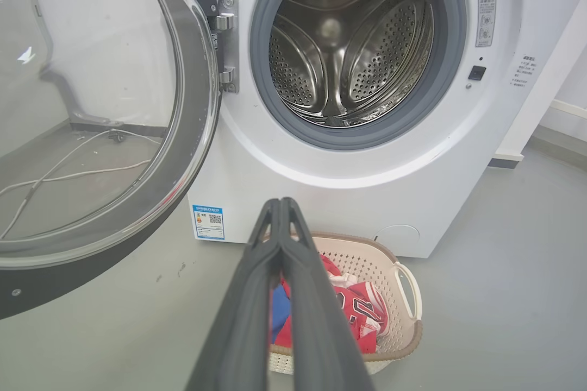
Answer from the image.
The width of the warning sticker at pixel [206, 213] is 7.0 cm.
The warning sticker at pixel [206, 213] lies at roughly 62.0 cm from the camera.
